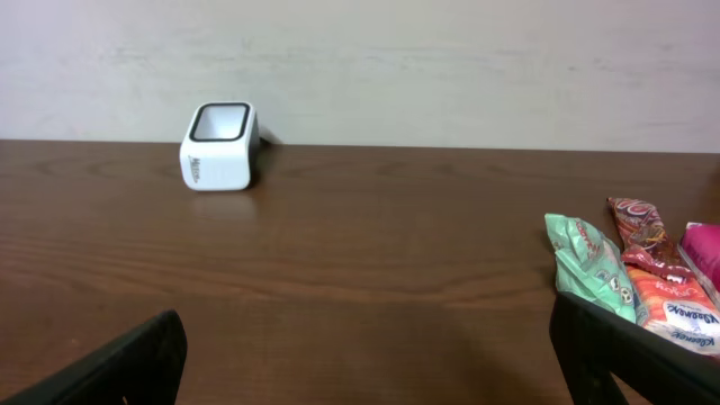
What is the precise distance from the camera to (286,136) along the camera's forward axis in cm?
60.2

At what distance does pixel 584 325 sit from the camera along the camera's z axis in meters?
0.08

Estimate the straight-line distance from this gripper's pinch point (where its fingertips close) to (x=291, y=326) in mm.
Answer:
221

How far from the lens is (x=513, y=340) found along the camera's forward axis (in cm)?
28.6

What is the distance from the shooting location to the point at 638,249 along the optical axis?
324mm

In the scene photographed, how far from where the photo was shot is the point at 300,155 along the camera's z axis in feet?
1.90

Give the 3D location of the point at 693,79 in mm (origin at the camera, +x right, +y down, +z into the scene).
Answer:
(483, -174, 519)

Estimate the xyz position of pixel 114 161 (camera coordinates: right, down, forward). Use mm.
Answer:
(-377, -61, 562)

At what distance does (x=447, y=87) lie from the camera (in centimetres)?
54.4

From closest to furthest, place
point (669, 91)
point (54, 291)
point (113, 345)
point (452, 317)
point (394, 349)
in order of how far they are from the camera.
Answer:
point (113, 345) < point (394, 349) < point (452, 317) < point (54, 291) < point (669, 91)

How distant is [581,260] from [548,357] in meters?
0.09

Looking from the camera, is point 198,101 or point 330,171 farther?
point 198,101

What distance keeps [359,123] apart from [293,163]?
12.4 centimetres

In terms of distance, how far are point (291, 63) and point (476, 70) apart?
0.27m

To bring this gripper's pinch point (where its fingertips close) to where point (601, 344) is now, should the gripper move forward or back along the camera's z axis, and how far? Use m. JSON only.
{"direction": "back", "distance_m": 0.019}

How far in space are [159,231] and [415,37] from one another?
1.365 ft

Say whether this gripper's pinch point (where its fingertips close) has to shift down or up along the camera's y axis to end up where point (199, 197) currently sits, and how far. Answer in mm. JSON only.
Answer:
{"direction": "up", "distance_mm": 39}

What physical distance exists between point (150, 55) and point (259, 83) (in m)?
0.17

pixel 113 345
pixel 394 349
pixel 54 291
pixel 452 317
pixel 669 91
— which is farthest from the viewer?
pixel 669 91

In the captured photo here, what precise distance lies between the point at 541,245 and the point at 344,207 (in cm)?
22.5

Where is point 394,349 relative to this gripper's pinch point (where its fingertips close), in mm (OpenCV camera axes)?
(29, 79, 185)

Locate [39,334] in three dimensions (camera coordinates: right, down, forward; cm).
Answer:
(-25.4, 10.7, 29.0)

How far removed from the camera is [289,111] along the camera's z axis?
0.58m

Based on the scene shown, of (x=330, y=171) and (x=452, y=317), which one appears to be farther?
(x=330, y=171)

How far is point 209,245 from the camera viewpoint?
387mm

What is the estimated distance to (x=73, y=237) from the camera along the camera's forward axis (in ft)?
1.31

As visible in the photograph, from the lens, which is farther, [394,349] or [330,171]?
[330,171]
